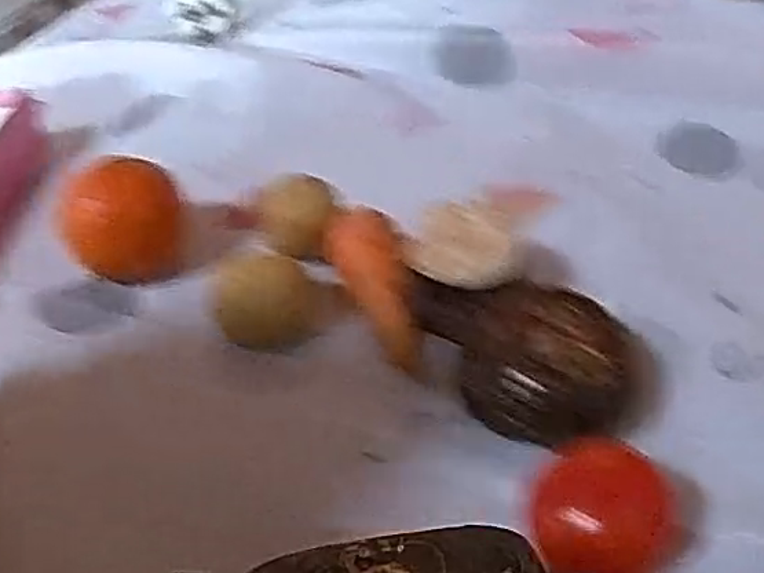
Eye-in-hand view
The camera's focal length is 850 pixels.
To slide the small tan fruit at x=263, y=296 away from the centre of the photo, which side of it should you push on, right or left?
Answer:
right
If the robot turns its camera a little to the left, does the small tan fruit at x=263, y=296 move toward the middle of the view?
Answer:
yes
